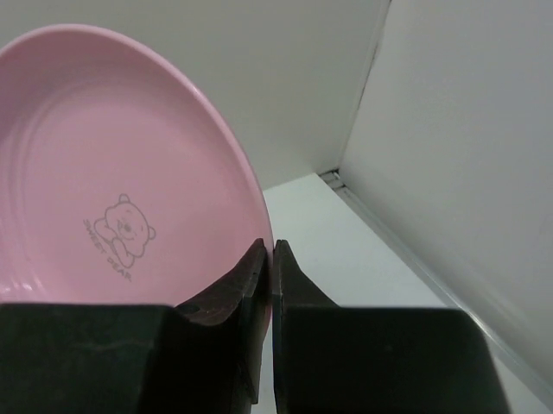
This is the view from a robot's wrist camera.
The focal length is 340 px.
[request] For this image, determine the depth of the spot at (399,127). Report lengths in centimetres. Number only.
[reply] 67.5
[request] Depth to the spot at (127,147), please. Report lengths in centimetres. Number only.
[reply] 17.7
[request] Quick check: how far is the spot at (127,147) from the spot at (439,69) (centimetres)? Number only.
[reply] 55.6
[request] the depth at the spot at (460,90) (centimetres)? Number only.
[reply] 54.8
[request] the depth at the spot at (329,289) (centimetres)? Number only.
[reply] 60.5
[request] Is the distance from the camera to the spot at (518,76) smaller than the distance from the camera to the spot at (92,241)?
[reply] Nope
